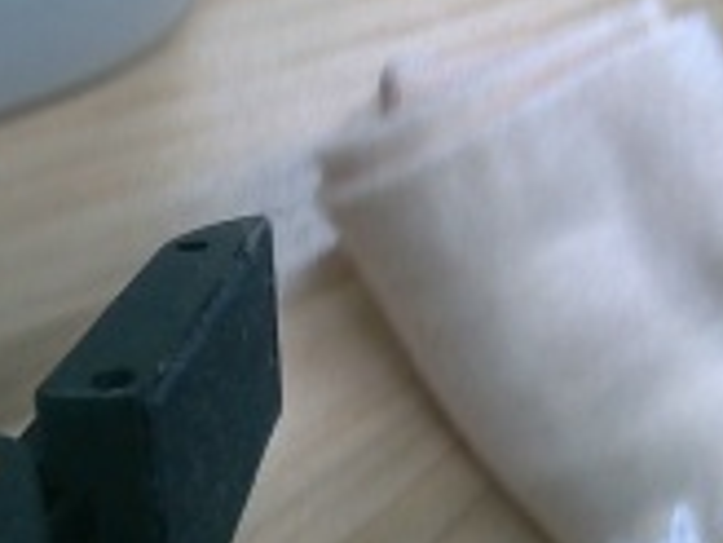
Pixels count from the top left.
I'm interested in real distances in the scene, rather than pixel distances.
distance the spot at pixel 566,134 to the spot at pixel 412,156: 1.7 cm
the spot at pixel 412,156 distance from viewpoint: 10.1 cm
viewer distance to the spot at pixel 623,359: 11.0 cm
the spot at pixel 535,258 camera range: 10.4 cm
